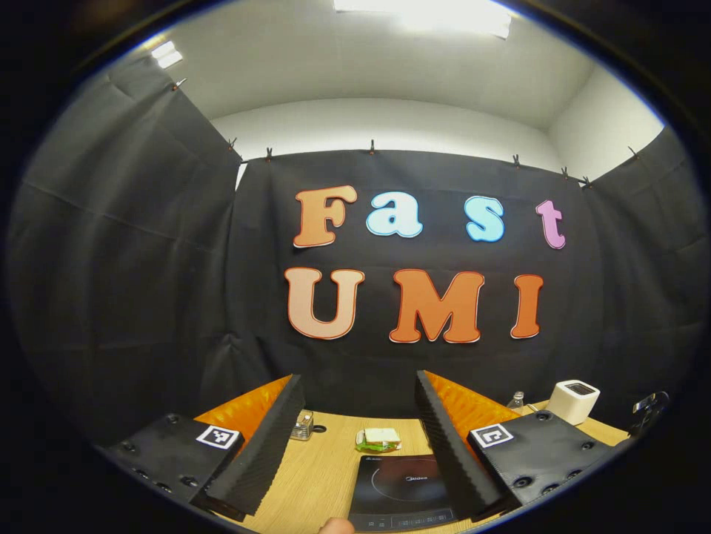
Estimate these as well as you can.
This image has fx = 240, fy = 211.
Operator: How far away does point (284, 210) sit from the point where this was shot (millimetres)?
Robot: 966 millimetres
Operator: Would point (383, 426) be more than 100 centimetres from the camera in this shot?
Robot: no
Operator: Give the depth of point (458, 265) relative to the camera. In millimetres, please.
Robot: 817 millimetres
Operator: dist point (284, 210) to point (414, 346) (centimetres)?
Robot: 81.7 centimetres
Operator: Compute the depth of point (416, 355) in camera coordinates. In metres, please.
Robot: 0.788 metres
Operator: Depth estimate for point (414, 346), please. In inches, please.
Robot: 31.3 inches
